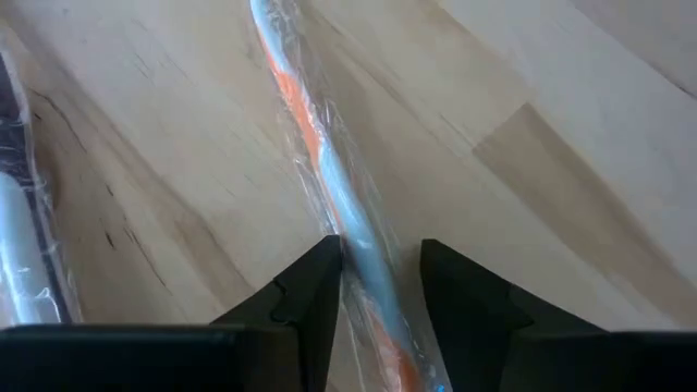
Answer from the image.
Pixel <54, 244> sits 4.0 in from the camera.
The camera sees pixel <408, 39> at a depth of 5.1 in.
From where the picture was taken, pixel <134, 144> is about 4.4 in away.
